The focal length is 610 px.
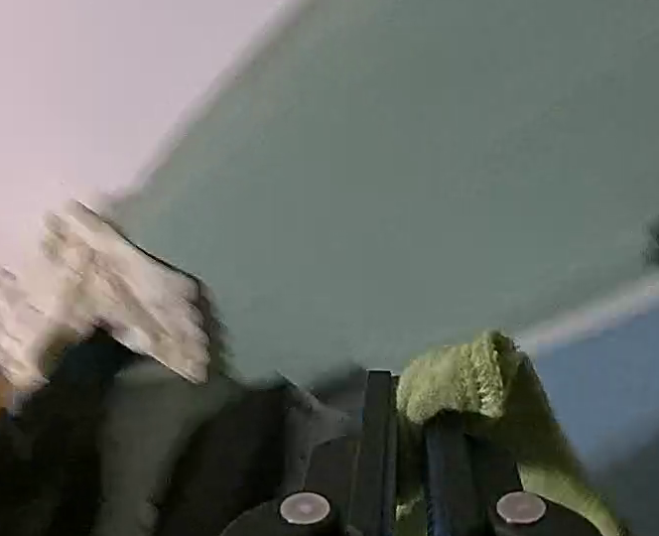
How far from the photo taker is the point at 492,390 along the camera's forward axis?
111mm

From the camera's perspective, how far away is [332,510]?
83mm

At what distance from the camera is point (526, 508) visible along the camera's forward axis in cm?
7.9

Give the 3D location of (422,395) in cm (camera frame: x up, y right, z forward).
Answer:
(-2.5, 1.7, 11.5)

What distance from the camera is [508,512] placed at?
0.078m

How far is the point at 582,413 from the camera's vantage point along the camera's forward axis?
1.450 ft

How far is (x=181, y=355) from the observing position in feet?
2.494

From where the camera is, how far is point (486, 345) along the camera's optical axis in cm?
11.4

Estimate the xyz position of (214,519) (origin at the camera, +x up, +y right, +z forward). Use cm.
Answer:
(-24.8, -11.6, 56.1)

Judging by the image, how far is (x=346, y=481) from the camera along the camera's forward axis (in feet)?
0.309

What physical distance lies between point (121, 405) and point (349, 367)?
1.014 feet

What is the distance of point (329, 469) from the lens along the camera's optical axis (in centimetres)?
9.9

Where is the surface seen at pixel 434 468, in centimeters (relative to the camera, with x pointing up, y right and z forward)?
(-3.3, 1.7, 9.7)

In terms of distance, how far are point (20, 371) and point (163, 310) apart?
8.67 inches
